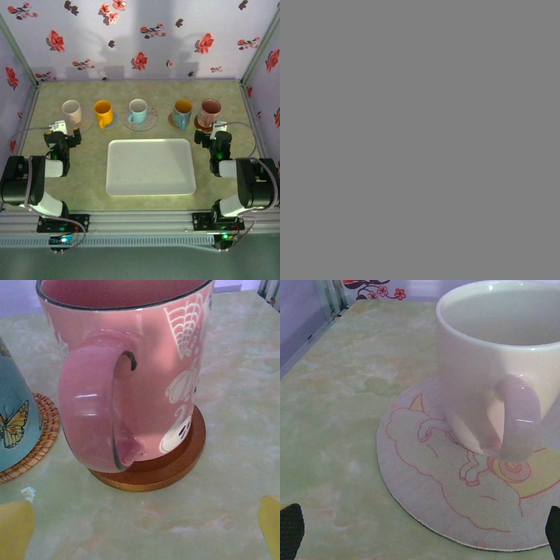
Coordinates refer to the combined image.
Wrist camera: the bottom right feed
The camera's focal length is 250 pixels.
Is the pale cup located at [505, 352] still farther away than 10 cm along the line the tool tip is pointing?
no
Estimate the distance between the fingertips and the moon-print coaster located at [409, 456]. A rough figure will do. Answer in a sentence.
The moon-print coaster located at [409, 456] is 10 cm away.
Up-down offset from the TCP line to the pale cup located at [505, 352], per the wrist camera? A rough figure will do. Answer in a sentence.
Shift 5 cm up to line up.
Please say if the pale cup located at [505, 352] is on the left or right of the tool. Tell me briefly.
Right!
